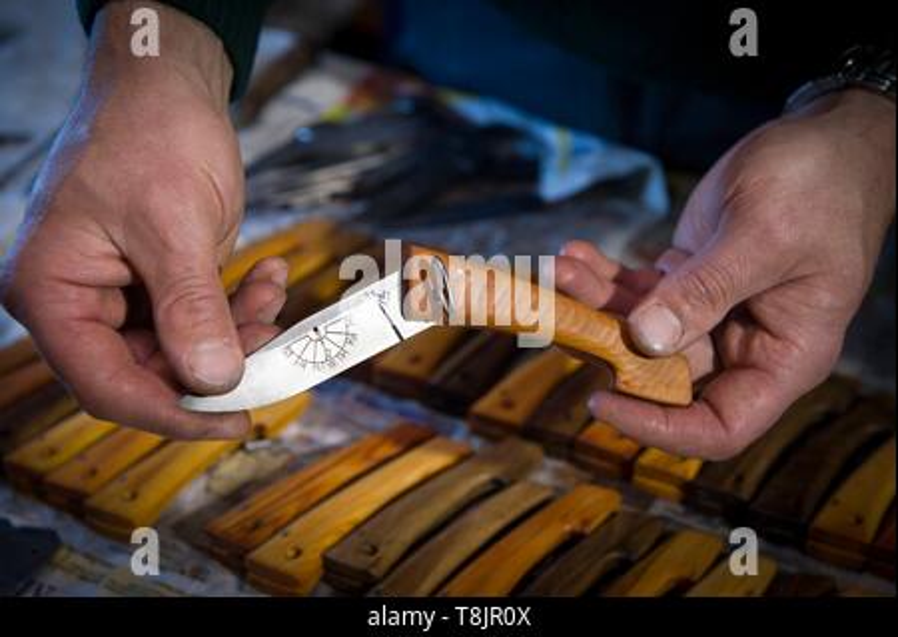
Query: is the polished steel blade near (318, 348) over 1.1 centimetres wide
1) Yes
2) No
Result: 1
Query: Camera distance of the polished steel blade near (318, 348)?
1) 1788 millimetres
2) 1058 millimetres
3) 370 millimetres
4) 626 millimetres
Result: 4
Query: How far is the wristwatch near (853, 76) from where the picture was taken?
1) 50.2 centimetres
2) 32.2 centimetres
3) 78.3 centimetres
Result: 3
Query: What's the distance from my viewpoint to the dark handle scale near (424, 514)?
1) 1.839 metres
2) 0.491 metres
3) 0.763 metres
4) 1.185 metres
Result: 3
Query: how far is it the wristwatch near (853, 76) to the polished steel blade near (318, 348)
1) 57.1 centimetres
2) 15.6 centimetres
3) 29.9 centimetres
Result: 3
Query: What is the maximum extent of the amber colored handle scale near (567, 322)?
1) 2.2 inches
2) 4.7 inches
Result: 2
